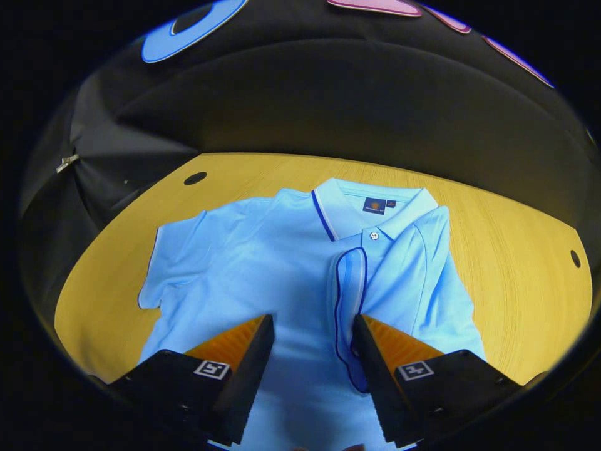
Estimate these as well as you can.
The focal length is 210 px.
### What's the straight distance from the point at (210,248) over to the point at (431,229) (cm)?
25.3 centimeters

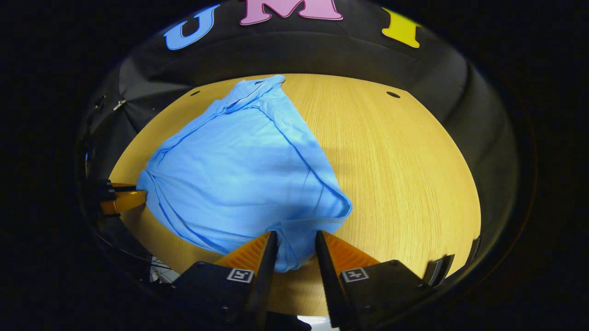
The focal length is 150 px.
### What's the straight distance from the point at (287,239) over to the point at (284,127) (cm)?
19.5 centimeters

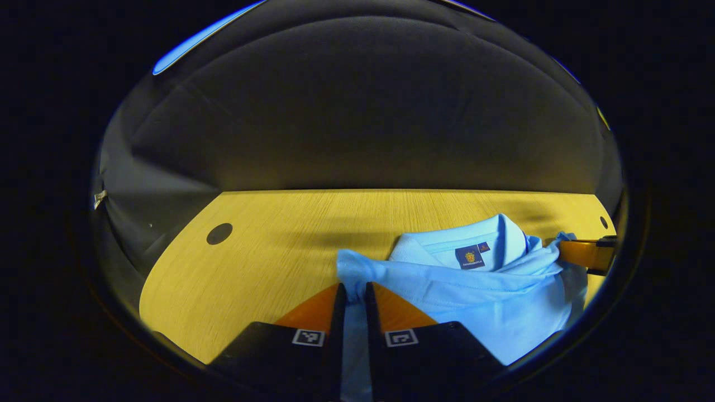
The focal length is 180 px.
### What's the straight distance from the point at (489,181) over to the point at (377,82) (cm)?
22.6 centimeters

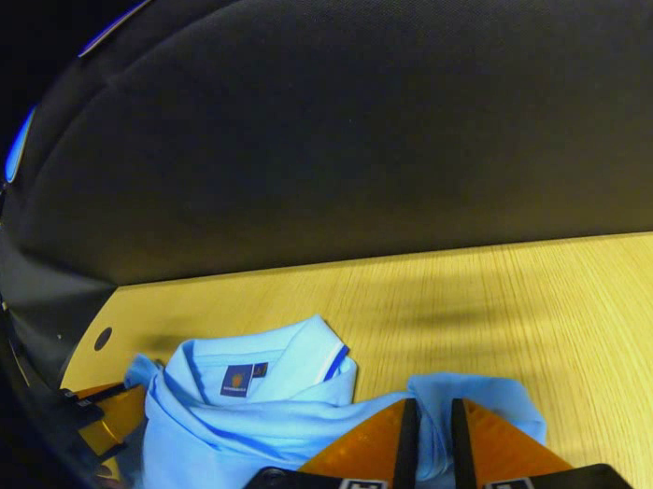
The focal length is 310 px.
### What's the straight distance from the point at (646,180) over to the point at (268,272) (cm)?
33.6 centimeters

